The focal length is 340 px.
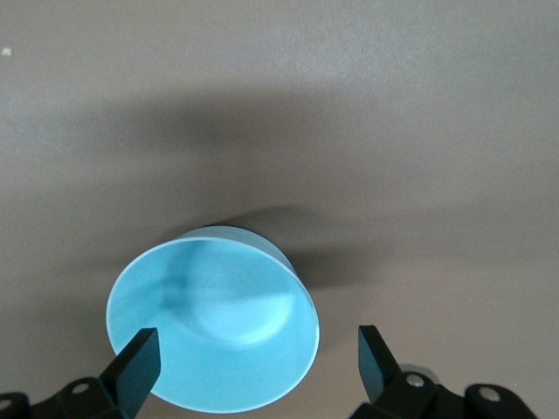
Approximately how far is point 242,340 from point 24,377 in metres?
0.184

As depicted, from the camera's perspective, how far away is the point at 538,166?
0.199m

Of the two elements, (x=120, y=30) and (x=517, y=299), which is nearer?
(x=120, y=30)

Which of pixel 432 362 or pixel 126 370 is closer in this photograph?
pixel 126 370

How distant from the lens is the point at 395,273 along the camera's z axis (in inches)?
8.91

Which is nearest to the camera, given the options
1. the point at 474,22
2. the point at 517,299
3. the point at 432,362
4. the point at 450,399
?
the point at 450,399

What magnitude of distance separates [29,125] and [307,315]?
0.675 feet

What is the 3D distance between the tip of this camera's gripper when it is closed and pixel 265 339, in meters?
0.084

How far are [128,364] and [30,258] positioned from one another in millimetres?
168

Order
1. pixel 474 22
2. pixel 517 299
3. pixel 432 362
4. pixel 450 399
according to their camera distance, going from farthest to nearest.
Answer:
1. pixel 432 362
2. pixel 517 299
3. pixel 474 22
4. pixel 450 399

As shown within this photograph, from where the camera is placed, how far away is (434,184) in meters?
0.205

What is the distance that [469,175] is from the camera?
203mm

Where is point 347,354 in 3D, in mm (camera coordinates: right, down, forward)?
(49, 107, 250)

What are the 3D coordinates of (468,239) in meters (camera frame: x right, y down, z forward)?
(0.120, 0.019, 0.216)

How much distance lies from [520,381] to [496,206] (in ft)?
0.478

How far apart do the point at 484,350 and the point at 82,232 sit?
11.63 inches

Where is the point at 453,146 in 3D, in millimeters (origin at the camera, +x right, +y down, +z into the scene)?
(101, -38, 198)

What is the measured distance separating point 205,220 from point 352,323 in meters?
0.126

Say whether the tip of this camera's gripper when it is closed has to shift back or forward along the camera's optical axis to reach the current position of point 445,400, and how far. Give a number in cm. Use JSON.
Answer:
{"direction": "back", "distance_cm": 6.3}

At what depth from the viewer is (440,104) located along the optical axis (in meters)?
0.191

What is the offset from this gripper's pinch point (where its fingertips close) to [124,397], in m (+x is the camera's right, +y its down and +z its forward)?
(-0.044, 0.005, -0.048)

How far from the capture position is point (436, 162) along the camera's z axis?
20.1cm

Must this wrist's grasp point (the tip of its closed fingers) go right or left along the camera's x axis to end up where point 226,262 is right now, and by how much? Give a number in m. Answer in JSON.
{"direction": "left", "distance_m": 0.026}

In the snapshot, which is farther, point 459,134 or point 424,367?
point 424,367

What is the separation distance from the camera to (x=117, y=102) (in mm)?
197

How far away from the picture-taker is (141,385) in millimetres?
130

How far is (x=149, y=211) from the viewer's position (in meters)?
0.218
